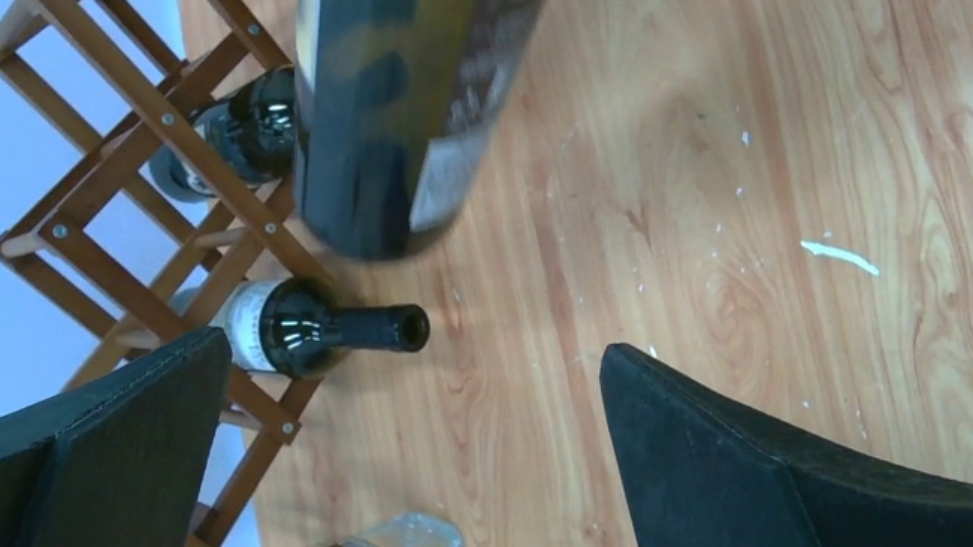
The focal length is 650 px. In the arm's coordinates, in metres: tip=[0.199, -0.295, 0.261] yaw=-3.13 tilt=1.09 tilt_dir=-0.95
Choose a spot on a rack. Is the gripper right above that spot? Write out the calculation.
Rack: pixel (239, 230)
Going straight down, the gripper lands at: (787, 289)
Offset right in the picture ≈ -0.359 m
Offset up in the picture ≈ 0.022 m
Picture right, in the arm's axes = (cos(yaw), sin(yaw)) = (cos(-3.13), sin(-3.13)) = (-1.000, -0.012)
Picture up, in the arm's axes = (-sin(yaw), cos(yaw)) = (0.012, -1.000)
Move = offset right × picture right + offset up × picture up = -0.359 × (-1.000, -0.012) + 0.022 × (0.012, -1.000) = (0.359, -0.018) m
Target = tip + move = (0.199, -0.295) + (0.359, -0.018) = (0.558, -0.313) m
Length of the move = √(0.359² + (-0.018)²) = 0.359 m
Lined up (within 0.02 m)? 0.359 ≥ 0.02, so no
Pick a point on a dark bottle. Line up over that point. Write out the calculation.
Dark bottle: pixel (284, 320)
Going straight down, the gripper lands at: (787, 289)
Offset right in the picture ≈ -0.278 m
Offset up in the picture ≈ -0.038 m
Picture right, in the arm's axes = (cos(yaw), sin(yaw)) = (cos(-3.13), sin(-3.13)) = (-1.000, -0.012)
Picture up, in the arm's axes = (-sin(yaw), cos(yaw)) = (0.012, -1.000)
Move = offset right × picture right + offset up × picture up = -0.278 × (-1.000, -0.012) + (-0.038) × (0.012, -1.000) = (0.278, 0.041) m
Target = tip + move = (0.199, -0.295) + (0.278, 0.041) = (0.477, -0.254) m
Length of the move = √(0.278² + 0.041²) = 0.281 m
Lined up already (within 0.02 m)? 0.281 ≥ 0.02, so no
